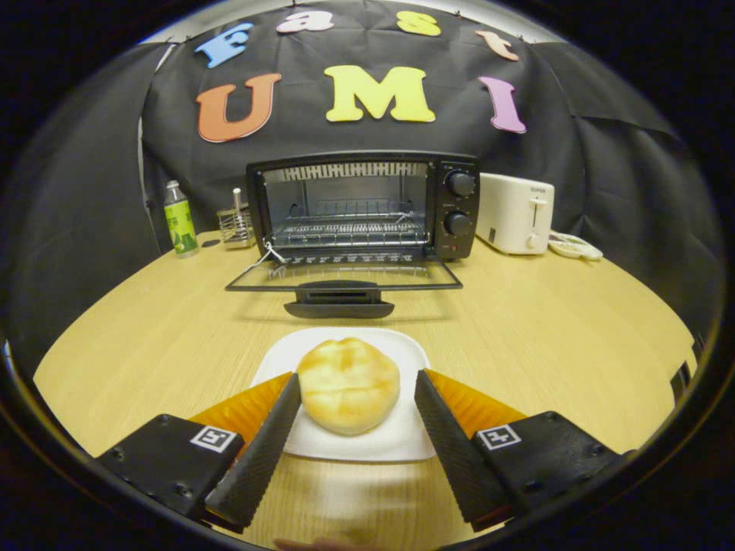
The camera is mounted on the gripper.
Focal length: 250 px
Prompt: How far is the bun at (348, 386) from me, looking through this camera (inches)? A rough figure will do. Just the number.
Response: 5

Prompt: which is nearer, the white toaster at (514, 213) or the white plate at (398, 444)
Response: white plate

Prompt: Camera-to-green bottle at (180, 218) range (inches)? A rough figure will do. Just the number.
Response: 17

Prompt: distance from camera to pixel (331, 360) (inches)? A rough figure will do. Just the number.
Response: 6

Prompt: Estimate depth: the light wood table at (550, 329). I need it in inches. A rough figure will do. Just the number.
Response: 9

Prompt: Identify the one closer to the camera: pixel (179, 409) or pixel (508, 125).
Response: pixel (179, 409)

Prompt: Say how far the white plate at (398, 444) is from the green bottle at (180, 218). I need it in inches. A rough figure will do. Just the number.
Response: 24

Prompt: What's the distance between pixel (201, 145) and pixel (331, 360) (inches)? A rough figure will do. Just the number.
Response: 35

